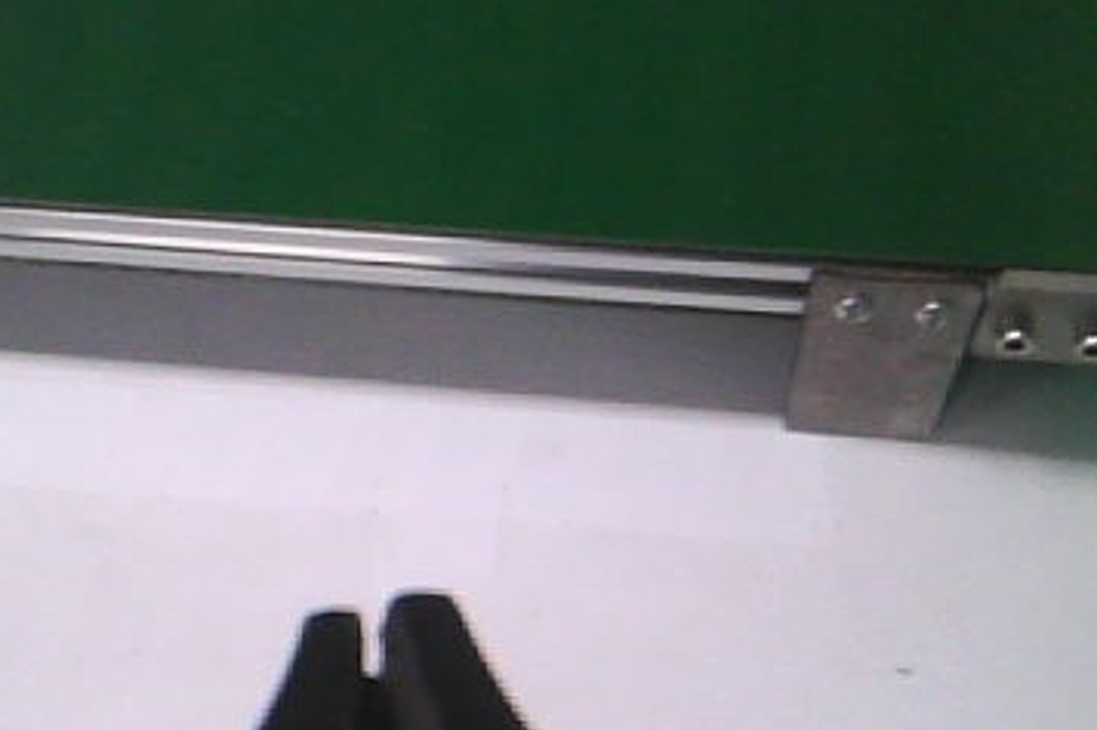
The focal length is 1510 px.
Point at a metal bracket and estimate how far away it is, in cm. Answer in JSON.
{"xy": [882, 349], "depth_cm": 32.8}
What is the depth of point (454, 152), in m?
0.334
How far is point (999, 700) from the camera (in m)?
0.328
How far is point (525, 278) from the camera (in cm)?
32.6
